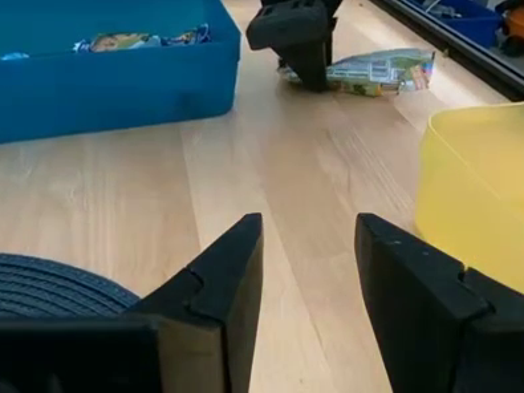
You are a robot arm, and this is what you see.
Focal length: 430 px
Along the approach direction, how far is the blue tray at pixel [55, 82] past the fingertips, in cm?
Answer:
20.1cm
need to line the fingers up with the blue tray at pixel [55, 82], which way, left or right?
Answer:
Left
